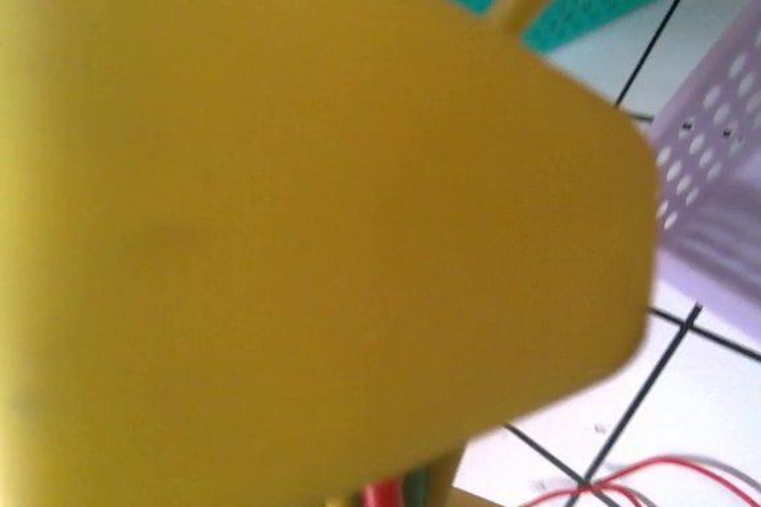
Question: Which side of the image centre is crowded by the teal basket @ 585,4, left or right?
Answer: right

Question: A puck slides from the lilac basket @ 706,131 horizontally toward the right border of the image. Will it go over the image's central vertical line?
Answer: no

